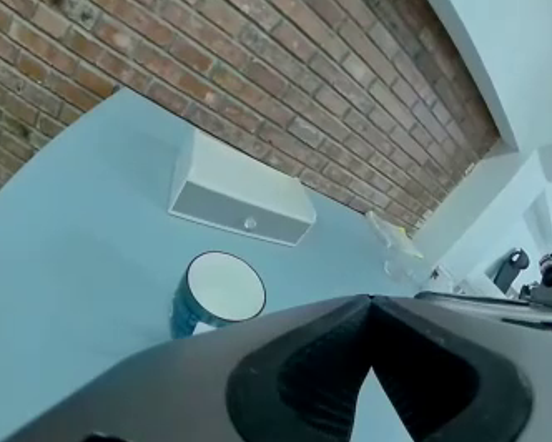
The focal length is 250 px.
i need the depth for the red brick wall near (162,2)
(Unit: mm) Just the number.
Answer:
440
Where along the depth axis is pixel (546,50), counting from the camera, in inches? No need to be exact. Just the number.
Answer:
16
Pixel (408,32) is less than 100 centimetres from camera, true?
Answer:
yes
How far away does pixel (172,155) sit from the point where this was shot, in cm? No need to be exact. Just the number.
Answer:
49
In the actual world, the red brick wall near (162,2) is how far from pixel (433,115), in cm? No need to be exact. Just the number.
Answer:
86
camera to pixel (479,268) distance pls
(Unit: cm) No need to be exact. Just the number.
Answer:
162
